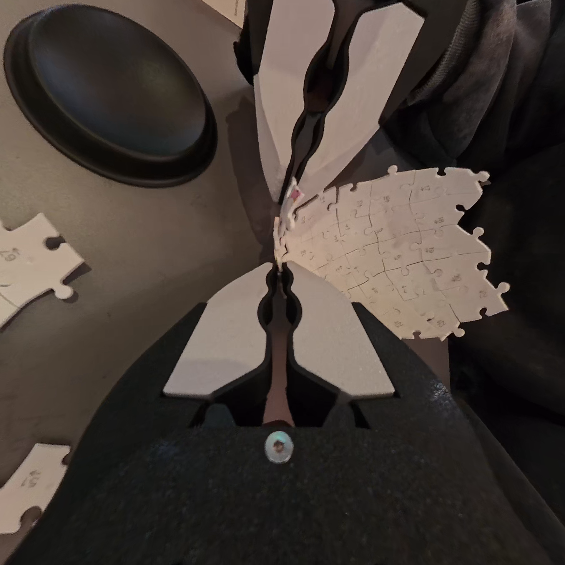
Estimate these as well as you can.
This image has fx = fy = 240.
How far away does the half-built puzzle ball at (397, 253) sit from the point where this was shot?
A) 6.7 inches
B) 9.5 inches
A) 6.7 inches
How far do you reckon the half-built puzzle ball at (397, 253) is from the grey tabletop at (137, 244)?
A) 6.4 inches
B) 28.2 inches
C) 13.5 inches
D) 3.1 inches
A) 6.4 inches
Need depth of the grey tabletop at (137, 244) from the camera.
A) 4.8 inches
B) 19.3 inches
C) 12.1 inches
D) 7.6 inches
A) 4.8 inches
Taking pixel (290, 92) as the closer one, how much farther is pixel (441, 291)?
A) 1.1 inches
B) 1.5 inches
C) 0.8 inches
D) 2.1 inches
D) 2.1 inches
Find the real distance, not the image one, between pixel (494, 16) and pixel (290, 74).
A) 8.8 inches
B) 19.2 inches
A) 8.8 inches
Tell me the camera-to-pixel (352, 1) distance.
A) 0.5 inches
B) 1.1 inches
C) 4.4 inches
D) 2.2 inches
C) 4.4 inches
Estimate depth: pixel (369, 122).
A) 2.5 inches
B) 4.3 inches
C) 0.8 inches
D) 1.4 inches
B) 4.3 inches
